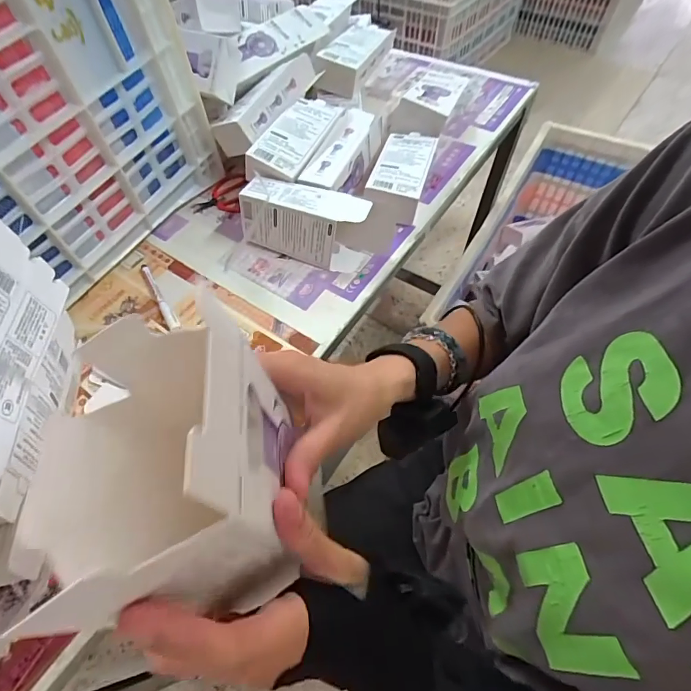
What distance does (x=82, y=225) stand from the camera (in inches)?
20.85

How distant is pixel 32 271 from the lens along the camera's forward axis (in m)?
0.371

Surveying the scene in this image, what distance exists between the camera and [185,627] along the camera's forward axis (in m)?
0.136

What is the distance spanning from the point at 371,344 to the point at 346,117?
795 millimetres

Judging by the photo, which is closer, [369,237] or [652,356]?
[652,356]

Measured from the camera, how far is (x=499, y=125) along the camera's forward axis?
0.753 metres

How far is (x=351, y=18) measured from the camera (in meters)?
0.814

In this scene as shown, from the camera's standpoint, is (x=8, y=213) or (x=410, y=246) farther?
(x=410, y=246)

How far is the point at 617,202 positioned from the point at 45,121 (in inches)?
22.03

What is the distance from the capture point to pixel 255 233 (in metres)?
0.602

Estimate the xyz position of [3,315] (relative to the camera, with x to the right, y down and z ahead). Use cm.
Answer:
(-29.9, -2.7, 33.6)

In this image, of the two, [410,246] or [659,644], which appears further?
[410,246]

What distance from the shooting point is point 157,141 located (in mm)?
574

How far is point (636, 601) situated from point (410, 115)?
0.644 meters

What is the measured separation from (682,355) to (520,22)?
2629 millimetres

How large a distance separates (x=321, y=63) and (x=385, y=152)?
21.9cm

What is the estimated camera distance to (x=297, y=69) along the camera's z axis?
64.8 cm

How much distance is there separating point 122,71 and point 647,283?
1.968 feet

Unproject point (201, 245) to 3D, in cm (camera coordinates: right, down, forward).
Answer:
(-23.2, -16.1, 63.3)

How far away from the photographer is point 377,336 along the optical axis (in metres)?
1.358

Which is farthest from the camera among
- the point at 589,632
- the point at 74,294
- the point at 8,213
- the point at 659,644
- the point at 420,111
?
the point at 420,111

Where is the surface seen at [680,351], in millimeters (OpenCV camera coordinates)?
(152, 2, 207)

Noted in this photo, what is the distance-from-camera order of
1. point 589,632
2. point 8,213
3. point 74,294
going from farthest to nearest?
point 74,294 → point 8,213 → point 589,632
